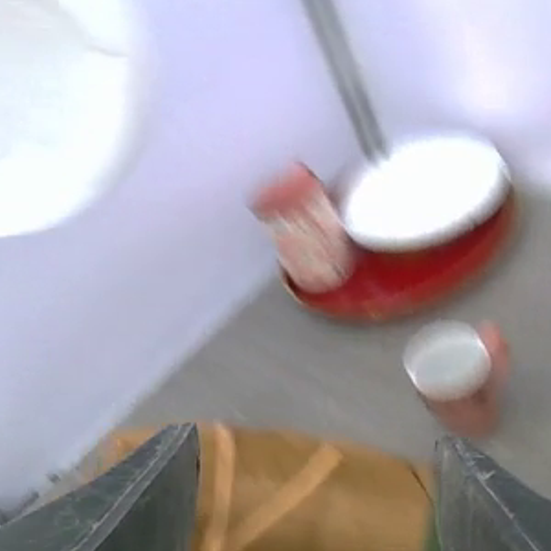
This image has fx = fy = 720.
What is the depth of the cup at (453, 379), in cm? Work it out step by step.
True size ≈ 8.6 cm
Opposite edges: (410, 379), (506, 379)
Apparent size = 506 − 410 = 96 px
Distance = focal length × true size ÷ apparent size = 720 × 8.6 ÷ 96 = 64.5 cm
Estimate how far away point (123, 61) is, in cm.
18.4
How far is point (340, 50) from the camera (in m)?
0.967
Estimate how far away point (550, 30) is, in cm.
73.5
